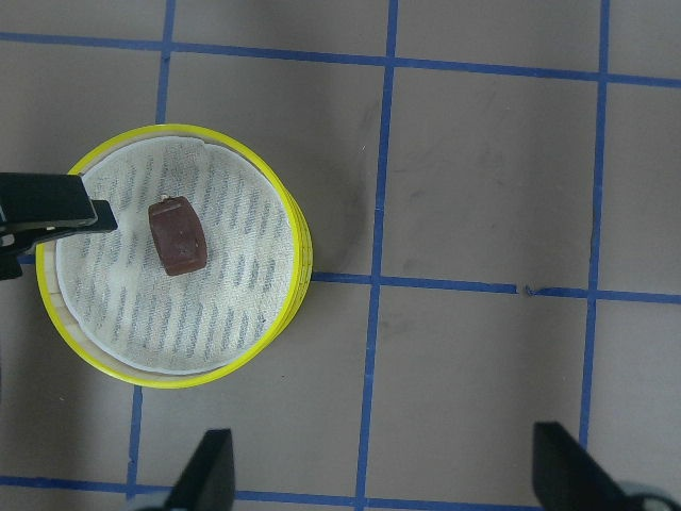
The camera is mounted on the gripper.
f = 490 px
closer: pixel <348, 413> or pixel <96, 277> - Pixel <96, 277>.
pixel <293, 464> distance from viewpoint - 52 cm.
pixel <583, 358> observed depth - 53 cm.
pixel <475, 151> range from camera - 54 cm.
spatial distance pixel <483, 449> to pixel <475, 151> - 32 cm.
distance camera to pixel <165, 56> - 53 cm.
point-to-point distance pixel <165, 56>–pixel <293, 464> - 46 cm.
